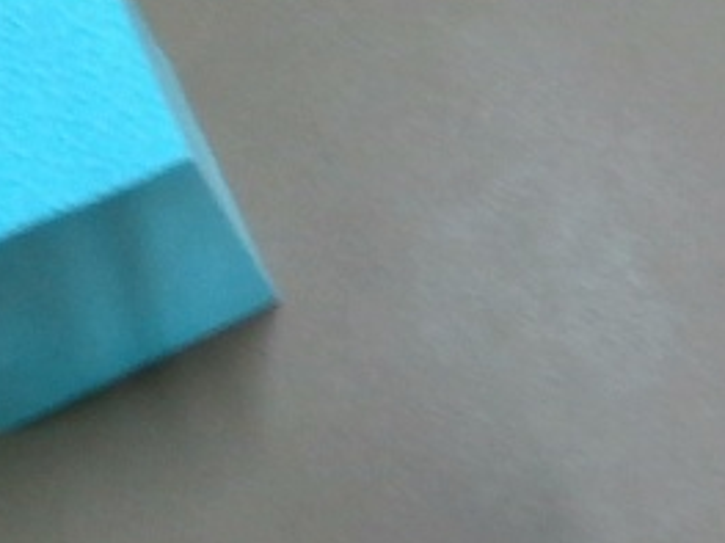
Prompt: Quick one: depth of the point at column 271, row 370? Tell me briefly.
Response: Around 21.6cm.

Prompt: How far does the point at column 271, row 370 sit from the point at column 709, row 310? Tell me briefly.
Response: 8.9cm or so.

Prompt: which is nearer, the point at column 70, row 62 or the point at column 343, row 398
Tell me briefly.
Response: Should be the point at column 70, row 62.

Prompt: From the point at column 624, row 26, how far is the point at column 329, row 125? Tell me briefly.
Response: About 6.9cm, straight-line.

